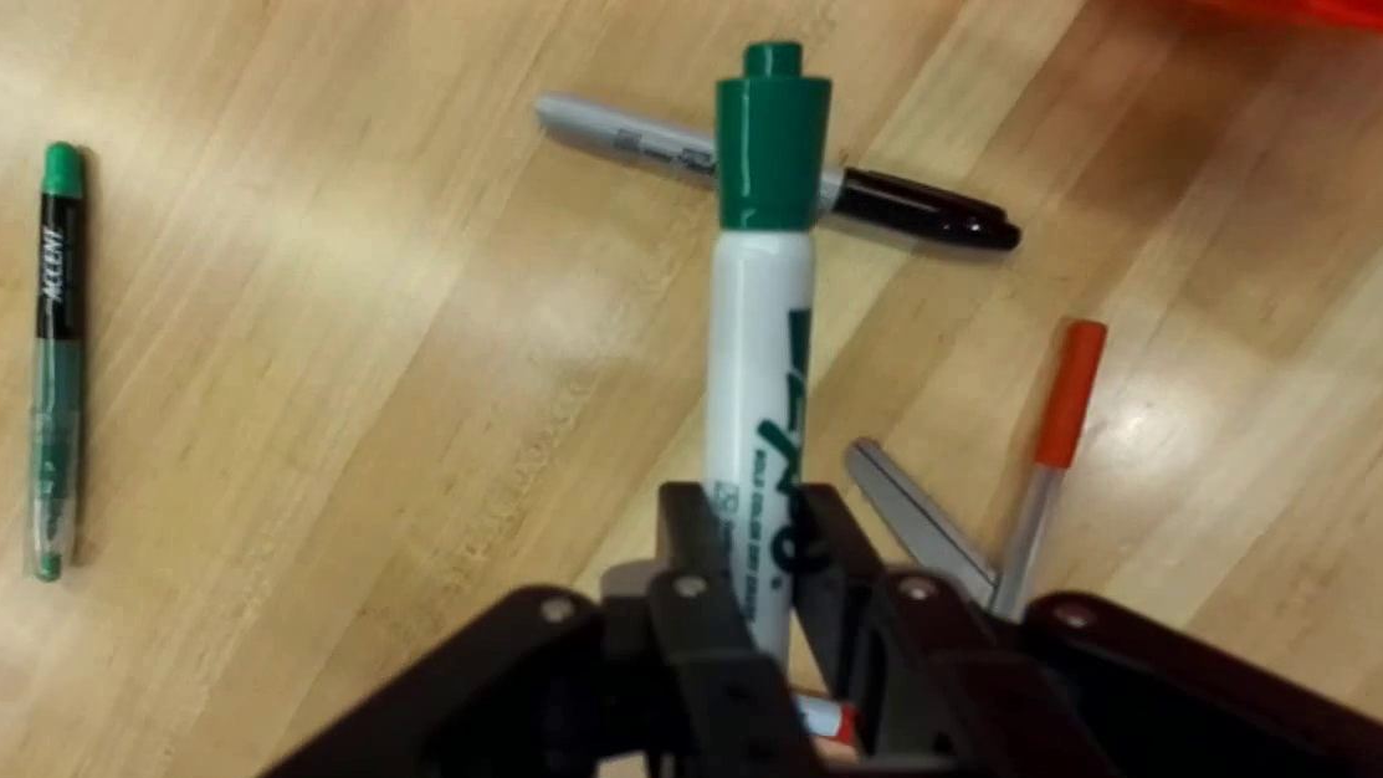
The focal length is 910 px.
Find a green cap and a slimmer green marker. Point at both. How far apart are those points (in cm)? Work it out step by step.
Green cap: at (769, 101), depth ≈ 14.3 cm
Slimmer green marker: at (57, 364), depth ≈ 27.6 cm
Offset in the image plane ≈ 19.2 cm
Depth offset = 27.6 − 14.3 = 13.3 cm
Total distance = √(offset in the image plane² + depth offset²) = √(19.2² + 13.3²) = 23.4 cm
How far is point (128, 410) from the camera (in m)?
0.285
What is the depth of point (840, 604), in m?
0.139
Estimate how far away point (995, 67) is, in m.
0.249
